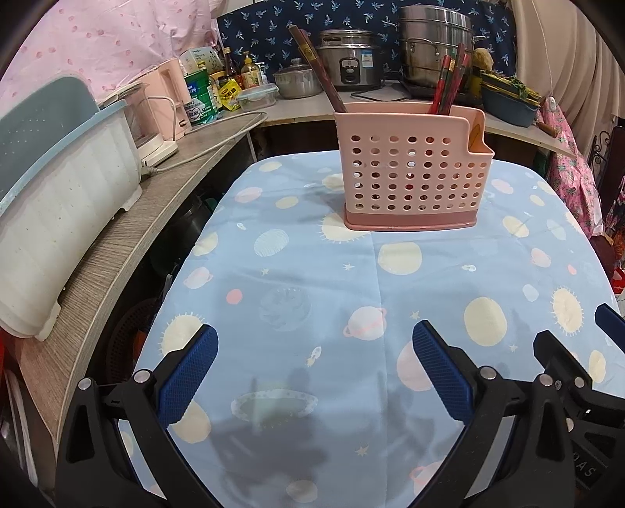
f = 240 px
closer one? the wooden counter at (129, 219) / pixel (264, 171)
the wooden counter at (129, 219)
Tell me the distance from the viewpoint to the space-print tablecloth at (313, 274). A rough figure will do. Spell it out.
twenty-six centimetres
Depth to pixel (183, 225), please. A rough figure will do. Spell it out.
fifty-two centimetres
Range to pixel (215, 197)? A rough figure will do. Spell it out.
sixty-two centimetres
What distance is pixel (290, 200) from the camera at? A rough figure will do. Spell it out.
thirty-six centimetres
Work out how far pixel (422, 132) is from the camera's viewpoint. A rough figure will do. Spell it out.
twenty centimetres
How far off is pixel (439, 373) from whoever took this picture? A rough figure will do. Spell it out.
eight centimetres
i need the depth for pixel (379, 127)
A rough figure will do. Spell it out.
twenty centimetres
